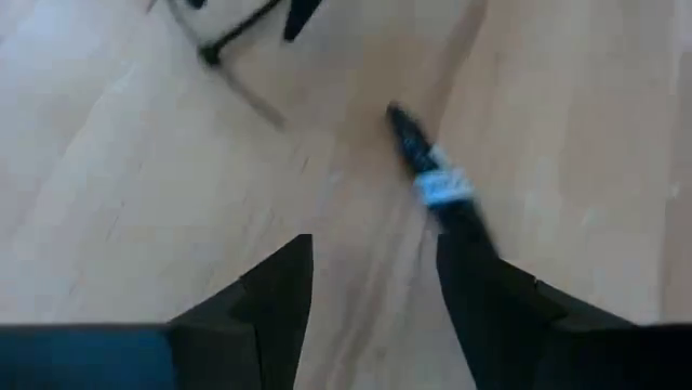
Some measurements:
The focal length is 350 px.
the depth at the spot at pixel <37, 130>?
It's 12.6 centimetres away.
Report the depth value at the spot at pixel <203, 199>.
Depth: 12.3 centimetres.
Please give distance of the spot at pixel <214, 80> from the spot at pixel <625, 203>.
16.2 centimetres
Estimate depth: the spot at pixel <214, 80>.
About 13.4 centimetres.
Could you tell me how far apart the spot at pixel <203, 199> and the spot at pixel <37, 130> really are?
About 6.6 centimetres apart.
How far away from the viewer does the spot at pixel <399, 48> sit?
Roughly 14.2 centimetres from the viewpoint.
